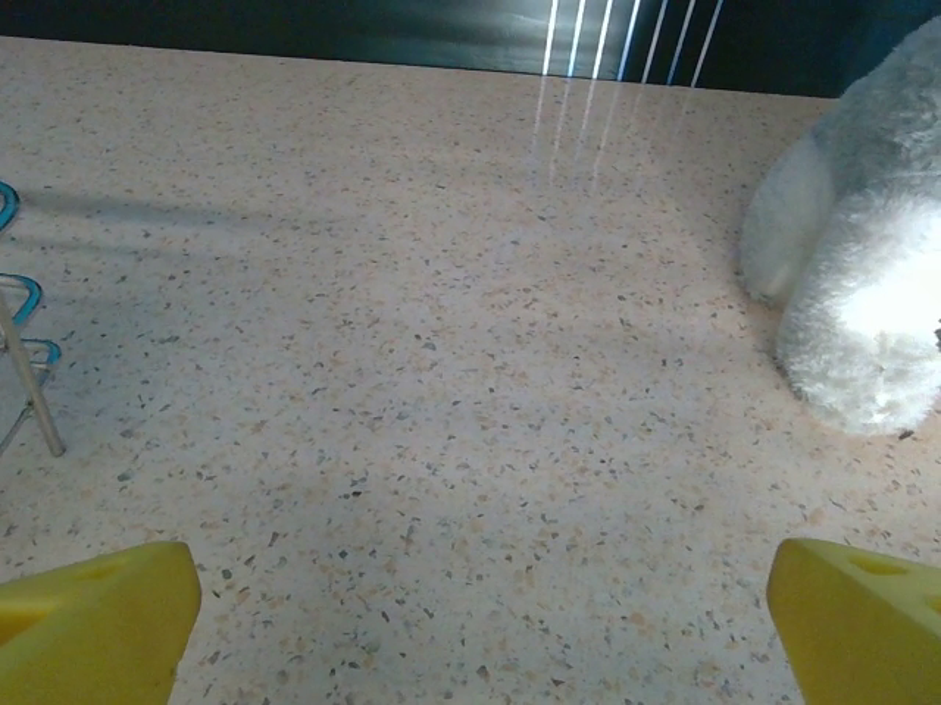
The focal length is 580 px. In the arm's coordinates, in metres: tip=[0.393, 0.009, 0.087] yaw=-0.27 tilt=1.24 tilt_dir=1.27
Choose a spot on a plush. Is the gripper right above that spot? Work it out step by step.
Plush: pixel (868, 265)
Where the gripper would land: (457, 698)
Error right in the picture ≈ 0.132 m
Error up in the picture ≈ 0.116 m
Picture right, in the arm's axes = (cos(yaw), sin(yaw)) = (cos(-0.27), sin(-0.27)) = (0.964, -0.267)
Picture up, in the arm's axes = (-sin(yaw), cos(yaw)) = (0.267, 0.964)
Move = error right · picture right + error up · picture up = 0.132 · (0.964, -0.267) + 0.116 · (0.267, 0.964) = (0.158, 0.077) m
Goal = tip + move = (0.393, 0.009) + (0.158, 0.077) = (0.551, 0.086) m
Length of the move = √(0.158² + 0.077²) = 0.176 m
Lined up (within 0.02 m)? 0.176 ≥ 0.02, so no
